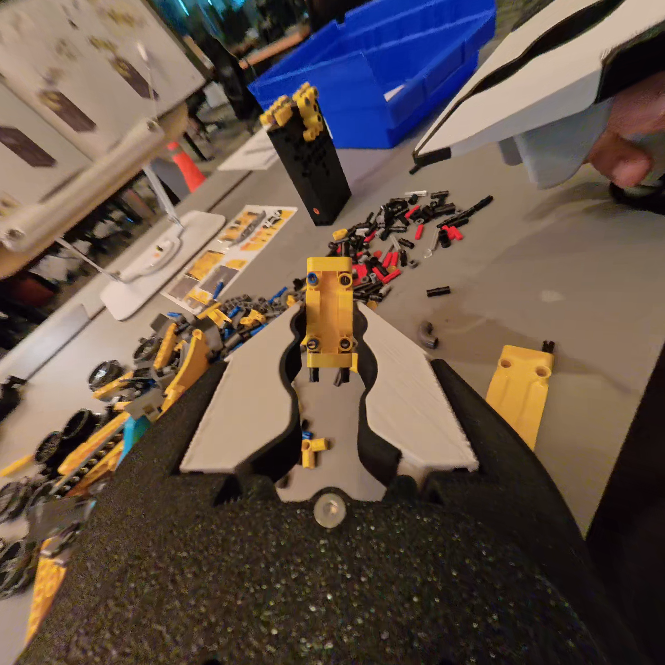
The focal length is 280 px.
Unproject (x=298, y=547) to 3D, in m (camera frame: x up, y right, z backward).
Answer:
(-0.036, -0.006, -0.047)

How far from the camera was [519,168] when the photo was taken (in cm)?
24.5

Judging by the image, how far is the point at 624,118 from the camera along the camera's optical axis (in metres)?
0.12

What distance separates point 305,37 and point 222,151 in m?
2.60

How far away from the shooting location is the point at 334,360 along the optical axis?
141 millimetres

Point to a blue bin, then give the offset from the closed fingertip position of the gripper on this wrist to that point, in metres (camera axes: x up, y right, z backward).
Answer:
(360, 71), offset (0.263, 0.029, -0.144)

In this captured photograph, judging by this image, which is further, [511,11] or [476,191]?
[511,11]

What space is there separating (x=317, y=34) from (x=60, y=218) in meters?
0.51

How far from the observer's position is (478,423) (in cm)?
7.3

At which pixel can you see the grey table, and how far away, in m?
(539, 273), 0.183 m

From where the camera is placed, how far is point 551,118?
0.360 feet

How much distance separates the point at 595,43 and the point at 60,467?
406 millimetres

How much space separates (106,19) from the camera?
0.31 m

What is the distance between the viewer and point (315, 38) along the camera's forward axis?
48.5 centimetres

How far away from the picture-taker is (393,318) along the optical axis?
210 mm

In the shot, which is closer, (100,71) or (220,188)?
(100,71)

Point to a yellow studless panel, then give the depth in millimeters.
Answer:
(328,313), 143 millimeters

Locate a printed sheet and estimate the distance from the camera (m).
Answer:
[234,251], 0.378 m

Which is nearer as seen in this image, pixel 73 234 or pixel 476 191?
pixel 476 191

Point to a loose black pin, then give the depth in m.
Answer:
(438, 291), 0.202 m

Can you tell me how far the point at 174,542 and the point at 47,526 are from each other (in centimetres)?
25.4

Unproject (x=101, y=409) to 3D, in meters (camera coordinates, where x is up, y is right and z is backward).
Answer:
(-0.083, -0.248, -0.300)
